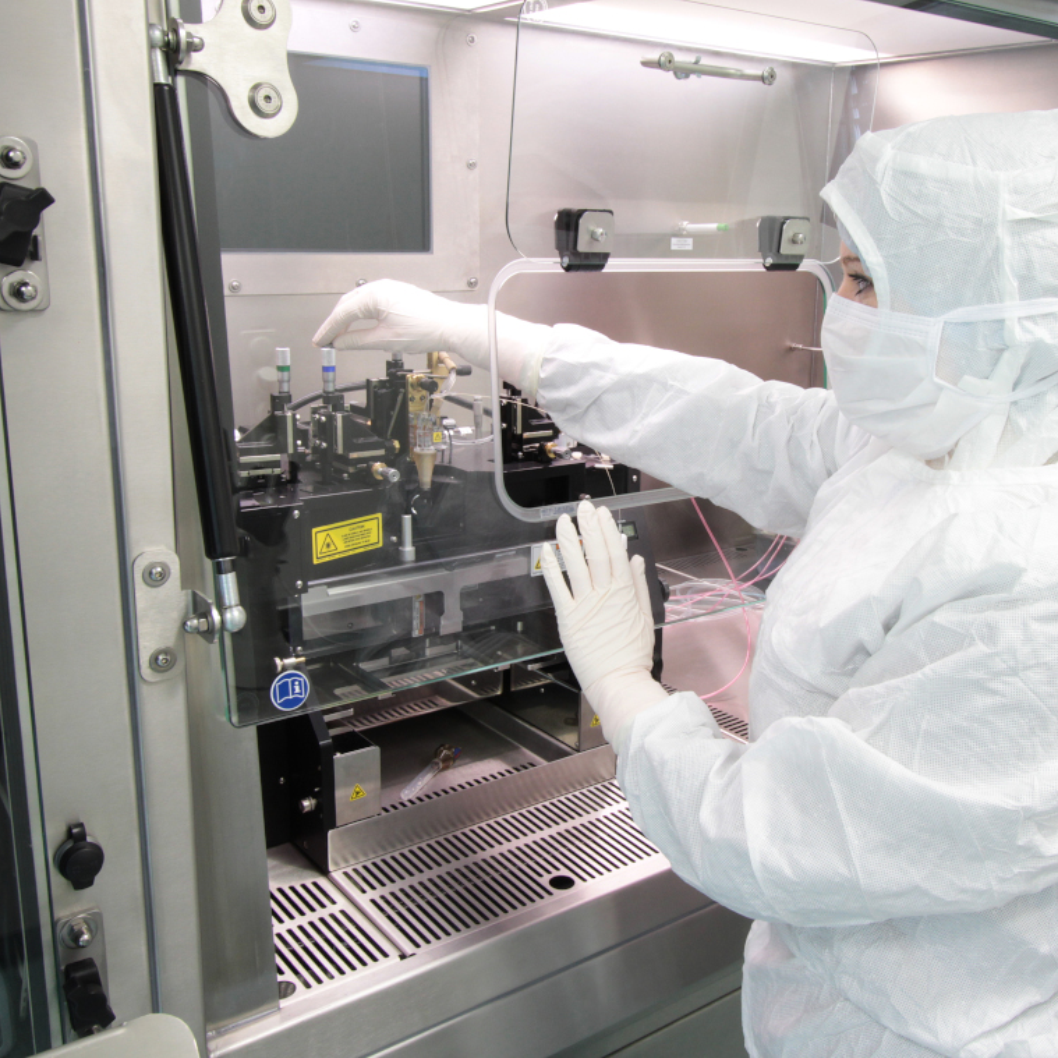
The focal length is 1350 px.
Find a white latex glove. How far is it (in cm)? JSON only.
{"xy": [605, 618], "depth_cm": 117.3}
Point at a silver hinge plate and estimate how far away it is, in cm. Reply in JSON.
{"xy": [159, 614], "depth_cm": 92.5}
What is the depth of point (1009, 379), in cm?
103.1
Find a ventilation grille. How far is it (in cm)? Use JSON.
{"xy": [501, 864], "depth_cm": 131.3}
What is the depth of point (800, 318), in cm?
155.4
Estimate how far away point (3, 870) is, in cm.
92.5
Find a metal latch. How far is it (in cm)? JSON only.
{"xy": [17, 223], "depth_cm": 81.0}
